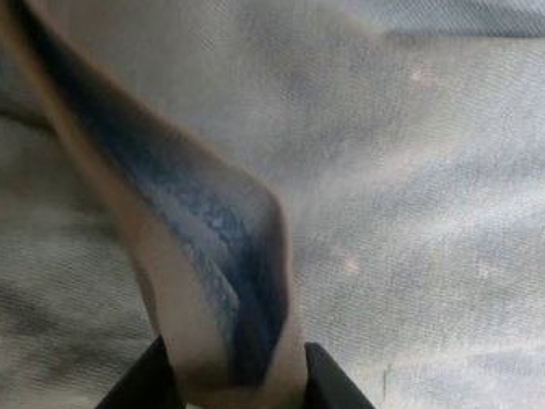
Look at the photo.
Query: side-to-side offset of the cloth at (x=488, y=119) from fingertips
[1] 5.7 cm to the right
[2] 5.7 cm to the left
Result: 1
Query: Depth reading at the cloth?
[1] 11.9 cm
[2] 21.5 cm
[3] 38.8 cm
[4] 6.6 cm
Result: 1
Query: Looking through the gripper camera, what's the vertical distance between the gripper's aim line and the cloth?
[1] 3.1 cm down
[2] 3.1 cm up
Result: 2
